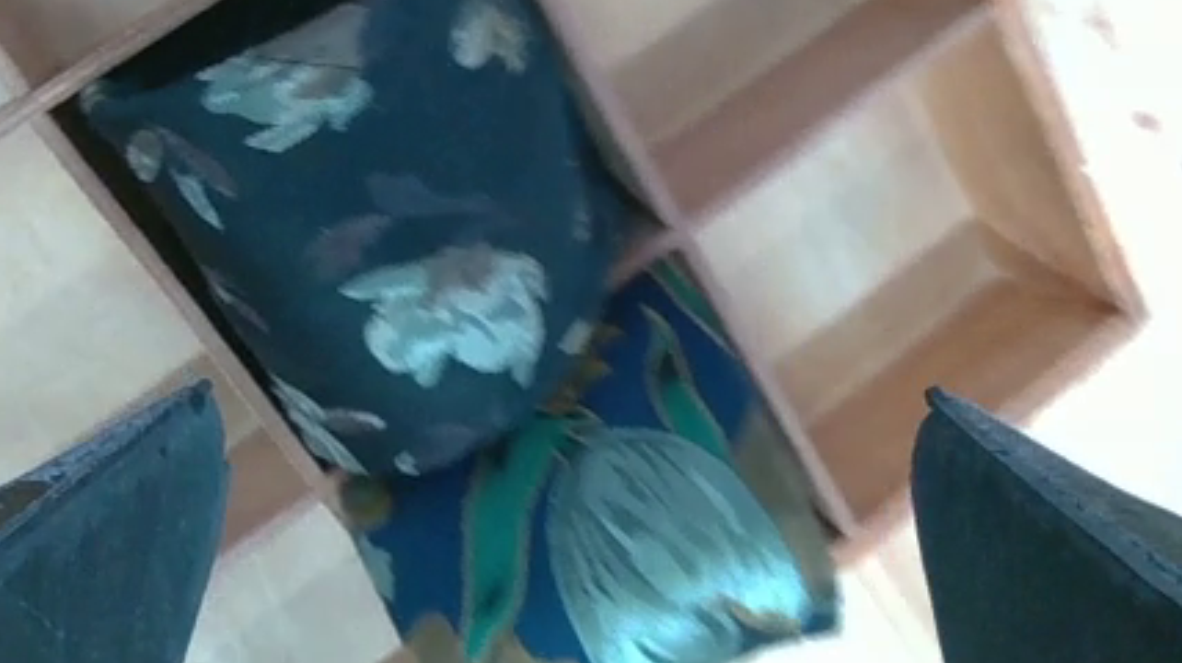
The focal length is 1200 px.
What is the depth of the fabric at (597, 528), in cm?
20.3
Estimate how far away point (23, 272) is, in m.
0.239
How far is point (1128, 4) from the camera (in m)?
0.319
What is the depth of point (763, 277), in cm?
29.5
